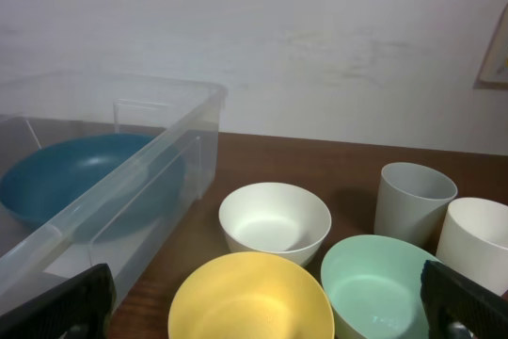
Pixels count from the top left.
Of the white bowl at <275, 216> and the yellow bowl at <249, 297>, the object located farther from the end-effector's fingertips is the white bowl.
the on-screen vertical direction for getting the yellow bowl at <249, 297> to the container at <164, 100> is up
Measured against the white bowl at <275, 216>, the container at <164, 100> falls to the left in the image.
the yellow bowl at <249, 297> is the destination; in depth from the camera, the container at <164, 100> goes closer
